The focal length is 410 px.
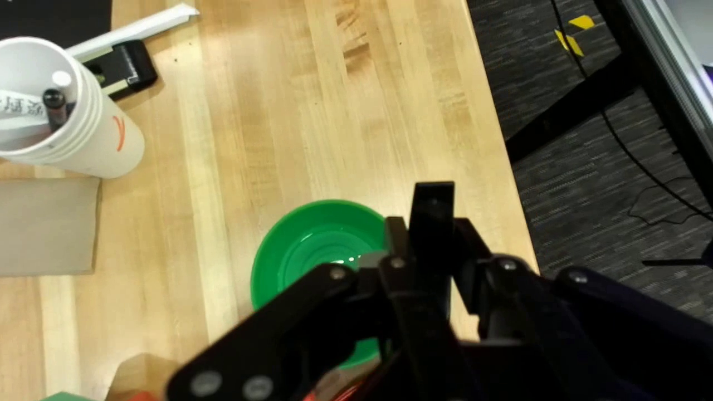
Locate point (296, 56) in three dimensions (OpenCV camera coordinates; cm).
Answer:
(-5.8, -13.7, 38.9)

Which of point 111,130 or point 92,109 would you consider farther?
point 111,130

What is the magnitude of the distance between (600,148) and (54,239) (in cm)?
158.5

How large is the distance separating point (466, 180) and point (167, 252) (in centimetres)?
27.1

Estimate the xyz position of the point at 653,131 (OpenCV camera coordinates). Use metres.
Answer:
(1.058, -0.248, 1.461)

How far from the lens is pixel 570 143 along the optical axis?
1452mm

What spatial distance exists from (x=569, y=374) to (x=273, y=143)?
33.1 cm

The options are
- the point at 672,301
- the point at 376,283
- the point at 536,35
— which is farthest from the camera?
the point at 536,35

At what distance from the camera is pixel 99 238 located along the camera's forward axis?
355 mm

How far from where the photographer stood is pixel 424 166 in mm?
372

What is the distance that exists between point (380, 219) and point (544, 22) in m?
1.589

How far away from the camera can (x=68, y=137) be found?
263 mm

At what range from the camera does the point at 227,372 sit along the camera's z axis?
0.267 ft

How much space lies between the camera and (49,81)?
0.942ft

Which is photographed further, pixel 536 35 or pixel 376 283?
pixel 536 35

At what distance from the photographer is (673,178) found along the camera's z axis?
1431 millimetres

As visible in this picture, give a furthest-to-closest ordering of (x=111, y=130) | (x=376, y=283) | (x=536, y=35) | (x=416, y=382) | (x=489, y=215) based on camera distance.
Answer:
(x=536, y=35) > (x=489, y=215) > (x=111, y=130) > (x=376, y=283) > (x=416, y=382)

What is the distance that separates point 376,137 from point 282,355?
0.996ft

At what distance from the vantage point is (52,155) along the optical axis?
0.869 ft

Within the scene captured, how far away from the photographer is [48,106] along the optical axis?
0.240 meters

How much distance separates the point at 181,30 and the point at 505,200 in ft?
1.127

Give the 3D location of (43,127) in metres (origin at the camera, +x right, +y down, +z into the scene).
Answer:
(-0.216, -0.051, 0.283)

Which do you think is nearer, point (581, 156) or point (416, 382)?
point (416, 382)
